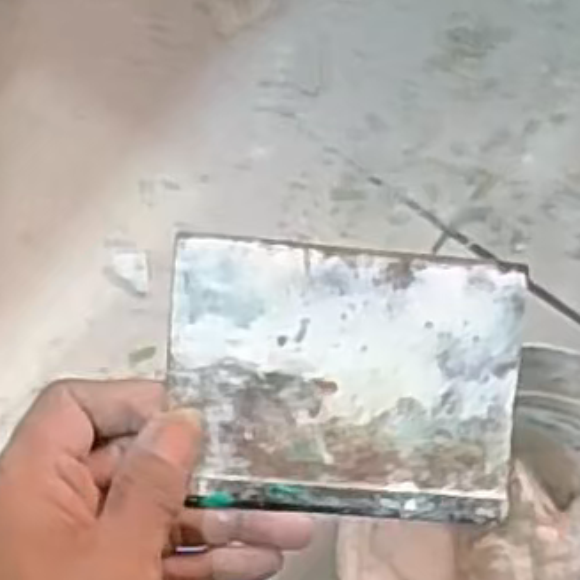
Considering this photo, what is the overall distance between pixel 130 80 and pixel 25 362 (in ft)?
0.574

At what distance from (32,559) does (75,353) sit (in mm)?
291

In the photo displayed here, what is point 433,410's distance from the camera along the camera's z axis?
374 millimetres

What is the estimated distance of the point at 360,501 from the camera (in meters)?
0.373

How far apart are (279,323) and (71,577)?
0.360 feet

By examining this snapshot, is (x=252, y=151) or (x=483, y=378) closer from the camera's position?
(x=483, y=378)

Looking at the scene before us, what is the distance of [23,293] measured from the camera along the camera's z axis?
61.6 centimetres

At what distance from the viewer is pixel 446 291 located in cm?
37.5

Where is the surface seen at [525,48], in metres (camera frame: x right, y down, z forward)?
(0.135, -0.136, 0.641)

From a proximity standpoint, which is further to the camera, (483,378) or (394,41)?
(394,41)

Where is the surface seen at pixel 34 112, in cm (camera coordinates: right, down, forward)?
(-14.4, -9.9, 65.9)

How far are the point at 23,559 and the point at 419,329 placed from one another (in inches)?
5.83

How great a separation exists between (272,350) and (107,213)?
0.282 metres

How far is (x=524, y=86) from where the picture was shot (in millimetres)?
634

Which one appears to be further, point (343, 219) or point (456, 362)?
point (343, 219)

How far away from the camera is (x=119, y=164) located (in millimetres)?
642

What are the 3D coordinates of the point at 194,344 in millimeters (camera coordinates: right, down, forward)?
(-32, 19, 372)

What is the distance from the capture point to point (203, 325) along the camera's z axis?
0.372m

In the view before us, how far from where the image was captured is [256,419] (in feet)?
1.221

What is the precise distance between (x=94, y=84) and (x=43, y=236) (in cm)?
9.6

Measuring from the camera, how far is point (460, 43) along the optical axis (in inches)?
25.45
